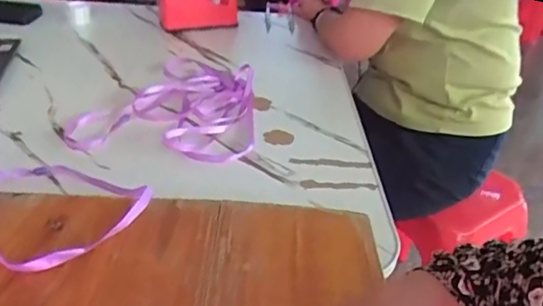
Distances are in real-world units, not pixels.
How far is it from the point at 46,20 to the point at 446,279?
3.091 ft

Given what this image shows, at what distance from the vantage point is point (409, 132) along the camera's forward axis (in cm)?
94.0

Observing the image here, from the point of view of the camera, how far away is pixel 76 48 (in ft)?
2.972

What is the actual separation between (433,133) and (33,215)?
688 mm

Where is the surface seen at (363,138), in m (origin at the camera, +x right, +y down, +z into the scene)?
(0.125, -0.020, 0.697)

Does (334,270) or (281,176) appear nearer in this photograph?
(334,270)

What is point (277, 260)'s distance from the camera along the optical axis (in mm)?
422

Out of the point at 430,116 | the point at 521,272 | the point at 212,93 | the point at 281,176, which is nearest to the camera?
the point at 521,272

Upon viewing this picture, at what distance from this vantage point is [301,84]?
102.5 cm

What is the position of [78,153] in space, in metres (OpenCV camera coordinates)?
(-0.237, 0.000, 0.627)

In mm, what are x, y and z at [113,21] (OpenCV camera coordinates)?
(-326, -273, 1056)

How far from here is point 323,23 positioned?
1.166 meters

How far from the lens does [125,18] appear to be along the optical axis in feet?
3.602

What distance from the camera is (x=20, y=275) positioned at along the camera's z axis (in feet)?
1.287

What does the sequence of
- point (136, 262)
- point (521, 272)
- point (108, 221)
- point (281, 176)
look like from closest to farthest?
point (521, 272) < point (136, 262) < point (108, 221) < point (281, 176)

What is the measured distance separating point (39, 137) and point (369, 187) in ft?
1.388

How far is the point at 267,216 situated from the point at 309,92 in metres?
0.584

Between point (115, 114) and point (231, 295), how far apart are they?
1.315 ft

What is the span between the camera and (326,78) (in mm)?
945

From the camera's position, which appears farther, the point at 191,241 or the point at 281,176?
the point at 281,176

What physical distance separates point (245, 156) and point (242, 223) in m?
0.196

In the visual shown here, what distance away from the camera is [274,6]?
1239 millimetres

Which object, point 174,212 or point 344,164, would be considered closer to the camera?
point 174,212
